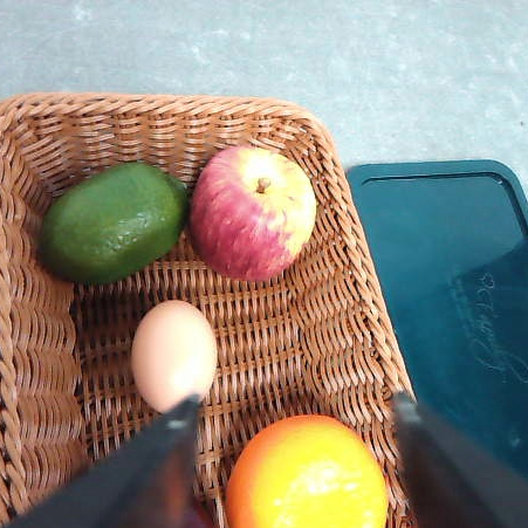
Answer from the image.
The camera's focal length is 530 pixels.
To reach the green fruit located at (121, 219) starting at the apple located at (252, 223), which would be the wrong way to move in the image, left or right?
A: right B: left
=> A
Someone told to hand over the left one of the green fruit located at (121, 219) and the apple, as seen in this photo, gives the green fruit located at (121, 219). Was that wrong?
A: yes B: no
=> B
